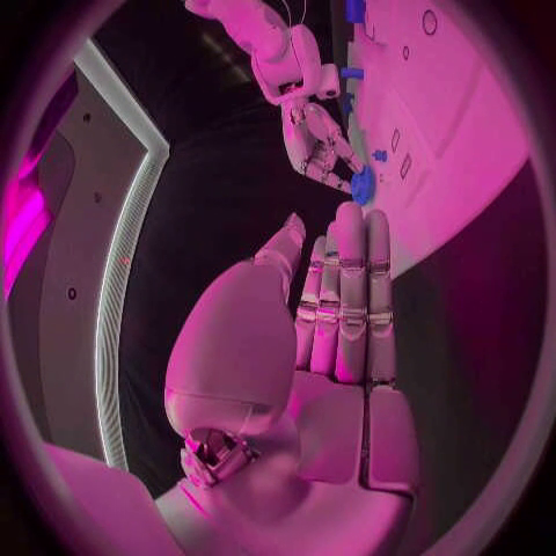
Depth to the spot at <154, 328>, please. Give it in millimeters.
Roughly 881 millimetres from the viewpoint.
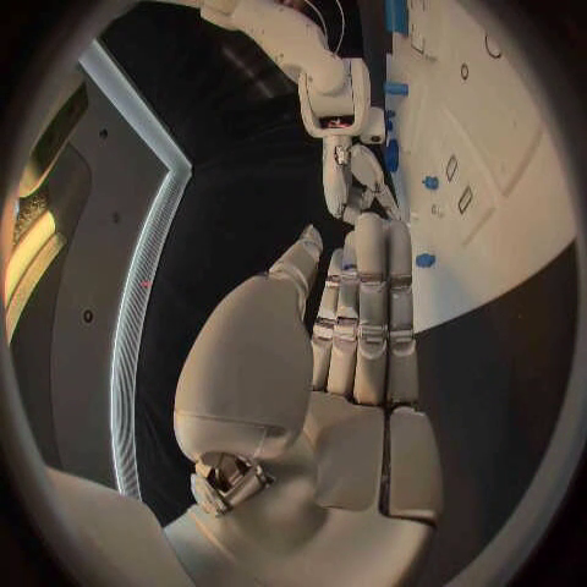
Depth to the spot at <404, 192>, please. Give it in millimeters.
Roughly 268 millimetres from the viewpoint.
